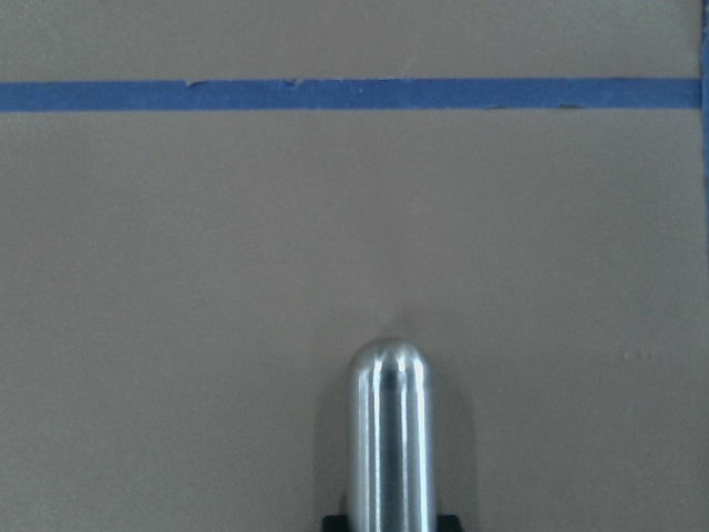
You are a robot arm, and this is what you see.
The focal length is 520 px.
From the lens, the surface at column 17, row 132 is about 16.2 cm away.
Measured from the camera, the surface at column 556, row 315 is 15.9 cm away.
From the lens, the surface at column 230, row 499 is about 15.7 cm away.
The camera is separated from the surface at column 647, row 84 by 16.3 cm.
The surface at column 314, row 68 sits 16.3 cm from the camera.
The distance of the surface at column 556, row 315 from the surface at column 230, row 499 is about 11.4 cm.
